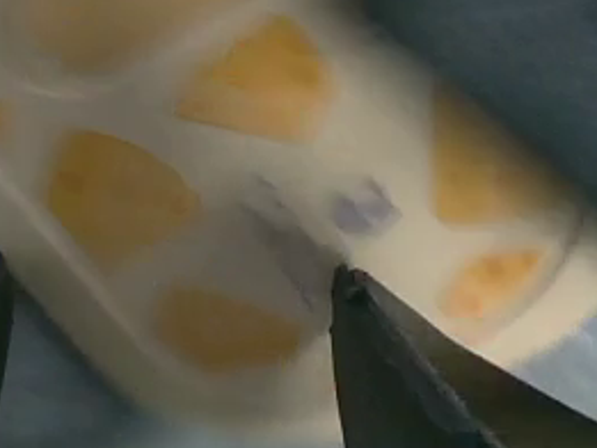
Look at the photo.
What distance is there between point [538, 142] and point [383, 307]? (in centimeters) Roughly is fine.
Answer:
3 cm
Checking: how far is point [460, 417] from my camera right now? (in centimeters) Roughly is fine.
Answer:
9 cm
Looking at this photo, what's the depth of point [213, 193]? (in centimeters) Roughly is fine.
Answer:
12 cm
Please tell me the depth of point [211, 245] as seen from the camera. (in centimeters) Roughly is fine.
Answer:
13 cm
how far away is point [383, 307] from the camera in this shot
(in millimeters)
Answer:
123 mm
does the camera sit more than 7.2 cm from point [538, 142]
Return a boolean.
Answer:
true
